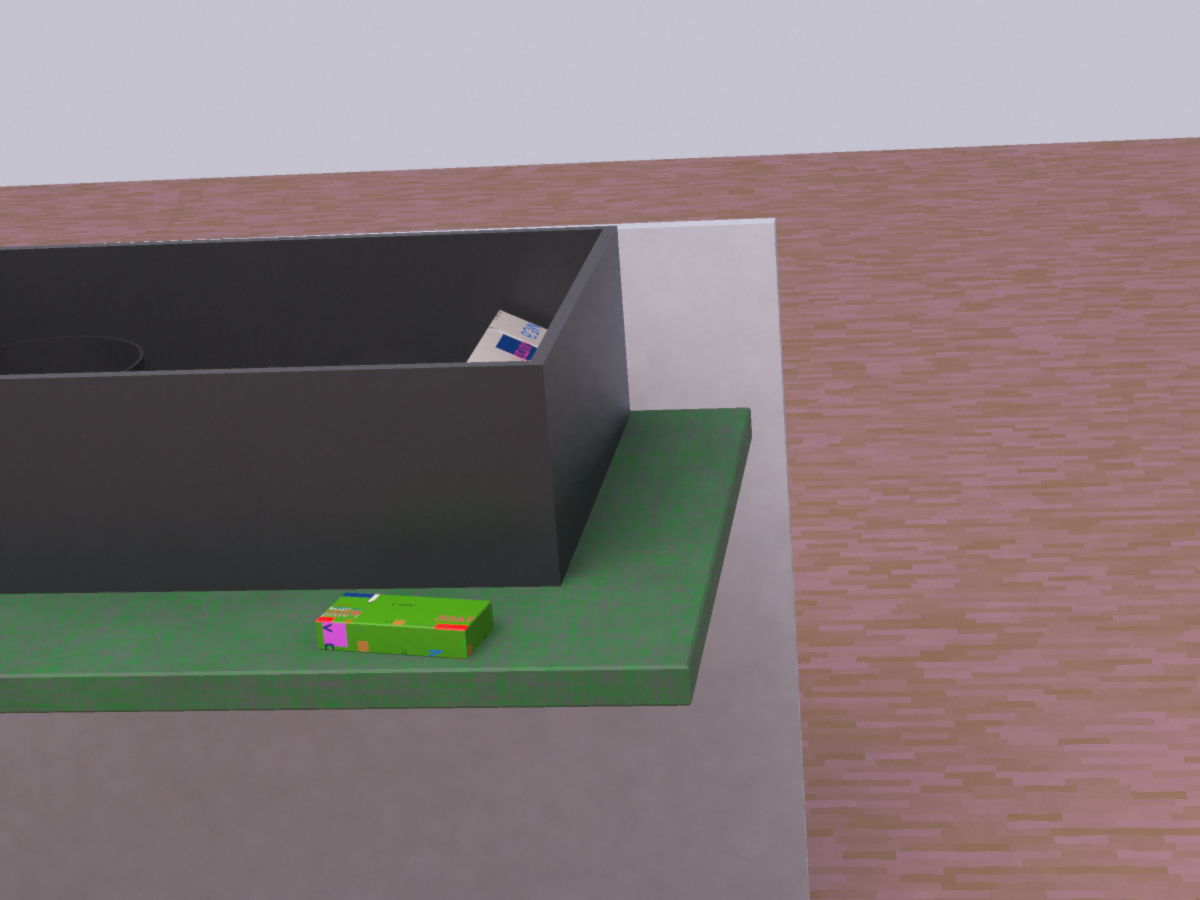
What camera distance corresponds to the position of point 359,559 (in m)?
1.946

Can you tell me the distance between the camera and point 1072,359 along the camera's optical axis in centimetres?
476.7

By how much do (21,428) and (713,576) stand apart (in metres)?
0.523

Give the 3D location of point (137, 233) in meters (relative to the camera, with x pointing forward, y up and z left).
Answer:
(6.216, 0.510, 1.090)

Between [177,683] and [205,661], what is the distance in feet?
0.086

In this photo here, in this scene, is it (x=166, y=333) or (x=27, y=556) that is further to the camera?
(x=166, y=333)

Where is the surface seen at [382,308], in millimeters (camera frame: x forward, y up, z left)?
(2293, 123, 189)

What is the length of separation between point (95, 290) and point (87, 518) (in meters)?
0.411

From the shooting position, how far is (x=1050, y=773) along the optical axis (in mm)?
3197

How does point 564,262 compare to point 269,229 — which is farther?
point 269,229

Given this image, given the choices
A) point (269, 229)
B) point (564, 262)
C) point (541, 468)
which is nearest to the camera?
point (541, 468)

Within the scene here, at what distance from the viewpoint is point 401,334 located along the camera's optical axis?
2.298 m

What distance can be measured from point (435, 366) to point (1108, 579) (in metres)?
2.072

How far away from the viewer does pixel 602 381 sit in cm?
215.0

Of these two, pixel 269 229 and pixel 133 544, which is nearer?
pixel 133 544

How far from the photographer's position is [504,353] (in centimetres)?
216.8

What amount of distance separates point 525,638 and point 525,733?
0.872m

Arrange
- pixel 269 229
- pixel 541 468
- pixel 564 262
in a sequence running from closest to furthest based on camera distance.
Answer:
pixel 541 468 < pixel 564 262 < pixel 269 229

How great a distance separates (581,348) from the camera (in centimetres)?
204.8

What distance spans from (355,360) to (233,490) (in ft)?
1.279

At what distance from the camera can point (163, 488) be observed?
194.9cm

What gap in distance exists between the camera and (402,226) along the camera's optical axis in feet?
19.997

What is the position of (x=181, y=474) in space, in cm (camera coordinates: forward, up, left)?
(194.4, -1.8, 30.8)
